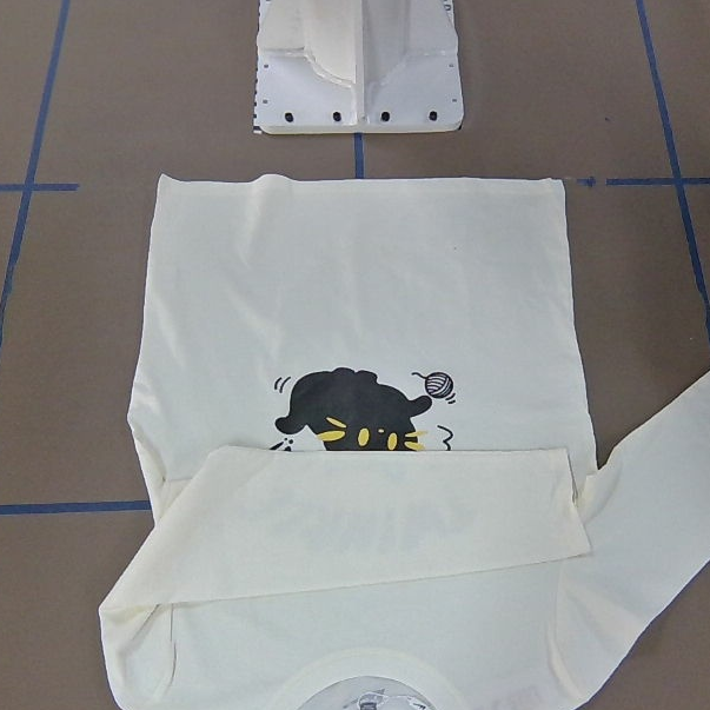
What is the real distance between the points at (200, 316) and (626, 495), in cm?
50.3
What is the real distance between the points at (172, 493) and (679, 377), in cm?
55.9
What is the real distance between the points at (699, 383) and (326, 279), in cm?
43.5
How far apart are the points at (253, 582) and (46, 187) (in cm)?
54.7
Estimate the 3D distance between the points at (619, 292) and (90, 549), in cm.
64.2
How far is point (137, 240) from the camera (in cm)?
95.4
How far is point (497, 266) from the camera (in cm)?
96.0
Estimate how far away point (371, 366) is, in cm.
88.6
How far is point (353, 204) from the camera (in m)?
0.97
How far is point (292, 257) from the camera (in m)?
0.95
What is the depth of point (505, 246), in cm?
96.6
